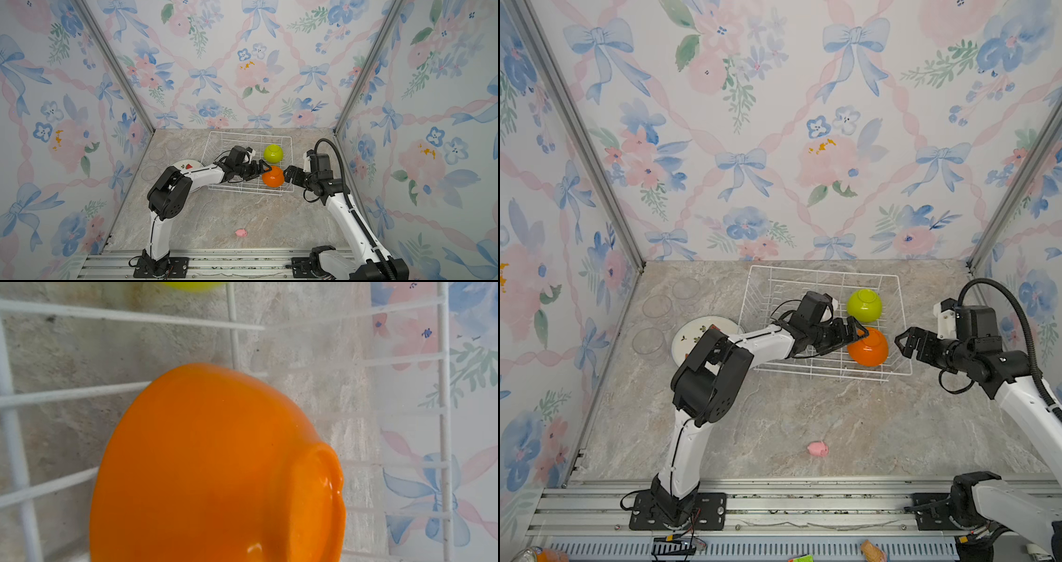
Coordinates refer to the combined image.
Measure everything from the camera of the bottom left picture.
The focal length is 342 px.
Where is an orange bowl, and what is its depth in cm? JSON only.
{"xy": [216, 507], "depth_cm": 10.4}
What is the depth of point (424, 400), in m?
0.520
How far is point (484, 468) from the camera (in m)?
0.492
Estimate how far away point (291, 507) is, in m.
0.107
